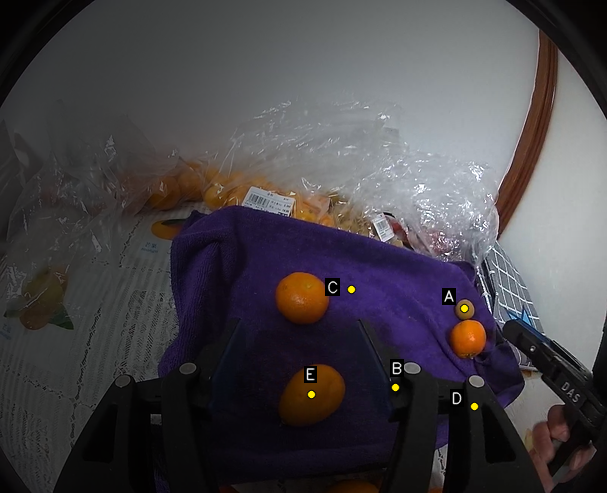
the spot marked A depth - 245 mm
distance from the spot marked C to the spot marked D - 183 mm
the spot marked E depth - 109 mm
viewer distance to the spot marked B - 69 mm
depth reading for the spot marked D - 49 mm
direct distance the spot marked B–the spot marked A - 252 mm
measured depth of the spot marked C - 231 mm
